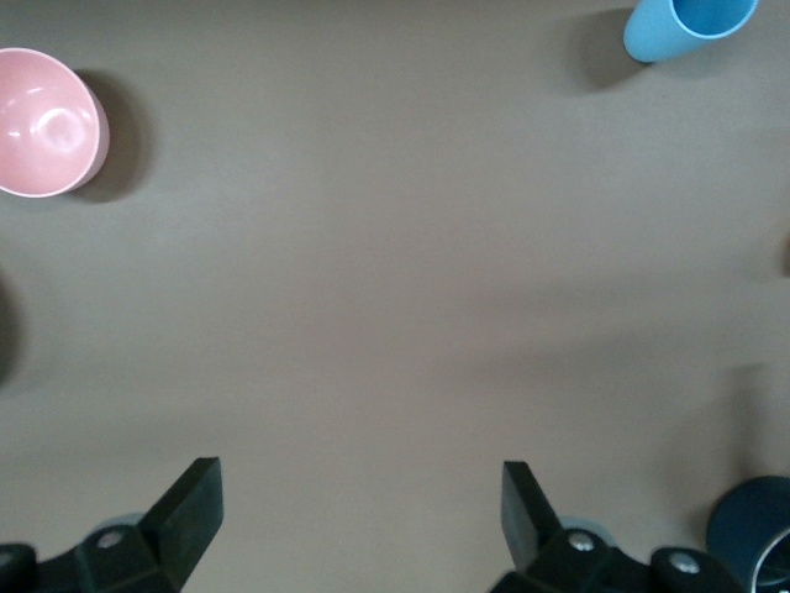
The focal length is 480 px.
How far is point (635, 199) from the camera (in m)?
0.522
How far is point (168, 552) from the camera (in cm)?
11.5
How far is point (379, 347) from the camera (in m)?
0.543
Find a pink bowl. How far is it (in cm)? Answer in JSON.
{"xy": [53, 120], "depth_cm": 48.6}
